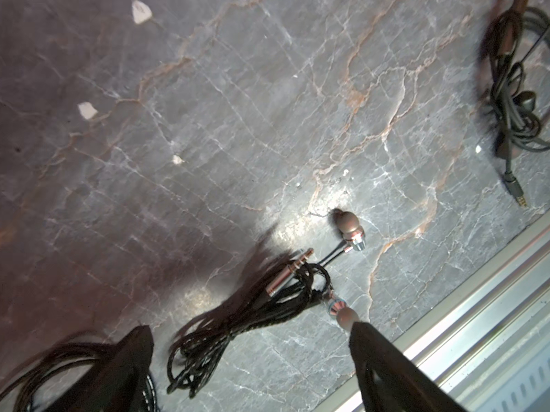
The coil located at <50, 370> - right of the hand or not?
nope
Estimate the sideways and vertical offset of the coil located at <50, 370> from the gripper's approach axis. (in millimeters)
left 101 mm / down 34 mm
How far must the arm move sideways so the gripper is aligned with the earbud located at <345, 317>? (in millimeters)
right 53 mm
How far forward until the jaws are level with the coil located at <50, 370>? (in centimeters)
0.6 cm
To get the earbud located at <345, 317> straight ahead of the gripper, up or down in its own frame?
down
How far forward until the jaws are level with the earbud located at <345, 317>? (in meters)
0.028 m
